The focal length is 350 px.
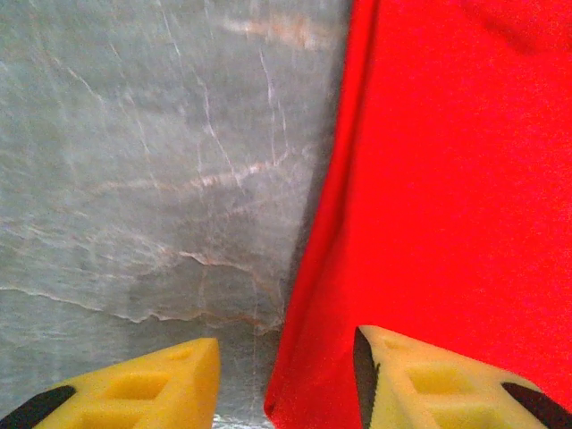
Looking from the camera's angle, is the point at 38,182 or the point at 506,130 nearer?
the point at 38,182

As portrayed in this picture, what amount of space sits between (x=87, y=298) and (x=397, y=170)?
0.11m

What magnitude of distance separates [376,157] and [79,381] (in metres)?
0.11

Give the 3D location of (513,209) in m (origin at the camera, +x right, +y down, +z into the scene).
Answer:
(0.091, -0.002, 0.137)

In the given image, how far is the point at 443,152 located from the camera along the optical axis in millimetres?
132

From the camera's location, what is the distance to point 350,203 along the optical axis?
123 millimetres

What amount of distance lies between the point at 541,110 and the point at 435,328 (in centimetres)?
9.7

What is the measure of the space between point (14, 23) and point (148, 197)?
65 mm

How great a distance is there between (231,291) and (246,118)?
59mm

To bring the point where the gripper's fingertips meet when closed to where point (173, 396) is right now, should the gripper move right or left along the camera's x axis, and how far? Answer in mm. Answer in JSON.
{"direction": "left", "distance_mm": 20}

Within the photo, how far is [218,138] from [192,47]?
0.102ft

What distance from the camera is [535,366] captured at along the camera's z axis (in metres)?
0.14

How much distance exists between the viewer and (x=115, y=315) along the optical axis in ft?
0.36

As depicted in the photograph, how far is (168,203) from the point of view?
0.11 meters

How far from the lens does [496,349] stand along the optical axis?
0.440 feet

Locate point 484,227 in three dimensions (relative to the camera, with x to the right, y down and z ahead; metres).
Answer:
(0.078, 0.005, 0.135)

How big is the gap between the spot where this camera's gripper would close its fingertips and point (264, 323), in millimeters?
27

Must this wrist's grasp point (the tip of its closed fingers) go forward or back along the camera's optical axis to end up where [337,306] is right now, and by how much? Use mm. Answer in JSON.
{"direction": "forward", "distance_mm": 26}

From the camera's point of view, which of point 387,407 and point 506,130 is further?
point 506,130

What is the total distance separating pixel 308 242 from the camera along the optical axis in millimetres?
122

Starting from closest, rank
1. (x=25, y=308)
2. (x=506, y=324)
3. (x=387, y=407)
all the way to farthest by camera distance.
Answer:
(x=387, y=407) → (x=25, y=308) → (x=506, y=324)

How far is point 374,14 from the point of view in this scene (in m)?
0.13

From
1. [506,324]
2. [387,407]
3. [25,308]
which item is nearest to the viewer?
[387,407]

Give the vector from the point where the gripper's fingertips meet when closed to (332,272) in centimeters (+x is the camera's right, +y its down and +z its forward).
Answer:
(1.6, -1.5, 2.7)

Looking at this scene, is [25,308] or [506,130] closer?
[25,308]

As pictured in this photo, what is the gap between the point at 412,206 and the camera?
129 millimetres

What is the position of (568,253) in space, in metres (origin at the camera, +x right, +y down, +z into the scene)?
(0.116, 0.015, 0.140)
